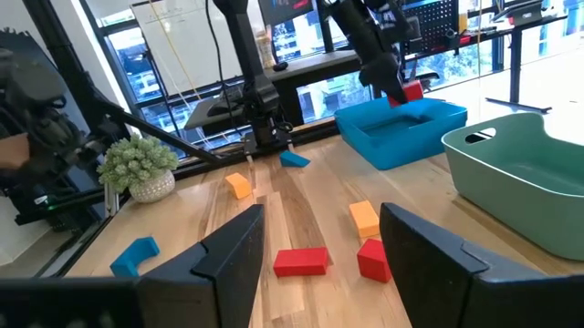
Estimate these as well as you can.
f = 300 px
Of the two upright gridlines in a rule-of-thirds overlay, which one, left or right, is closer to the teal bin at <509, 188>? right
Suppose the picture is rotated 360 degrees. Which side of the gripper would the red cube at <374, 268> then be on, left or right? right
